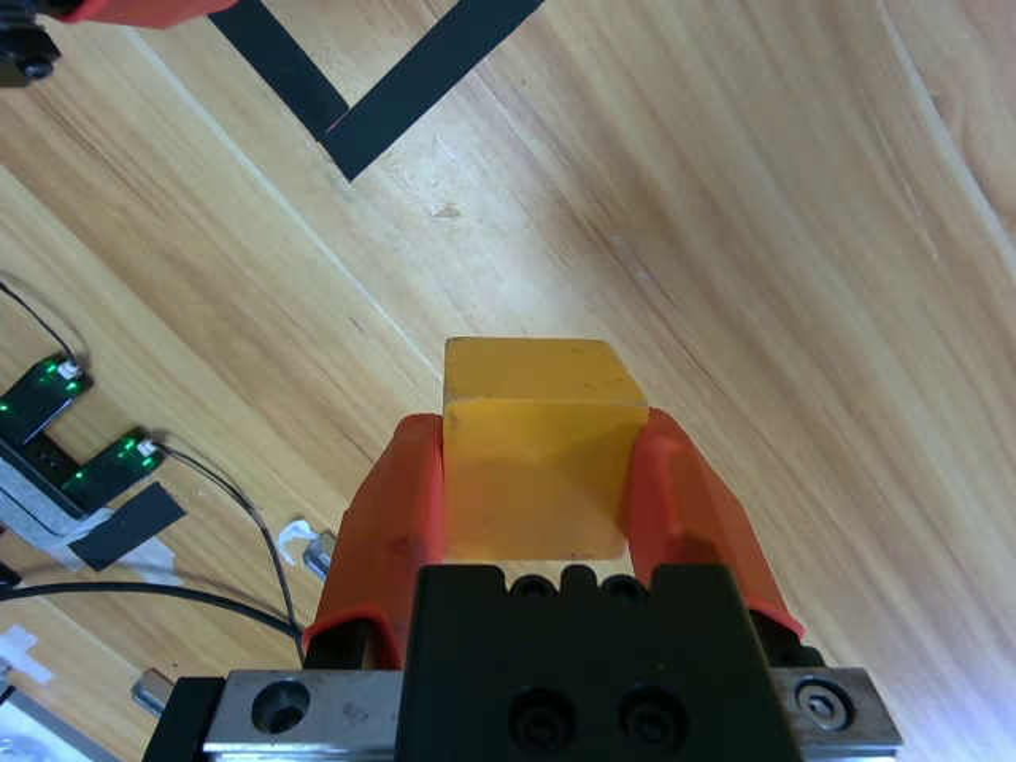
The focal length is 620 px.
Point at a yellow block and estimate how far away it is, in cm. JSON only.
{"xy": [545, 413], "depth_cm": 12.5}
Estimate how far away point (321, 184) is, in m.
0.259
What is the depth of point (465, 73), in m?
0.234
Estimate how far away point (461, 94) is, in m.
0.238
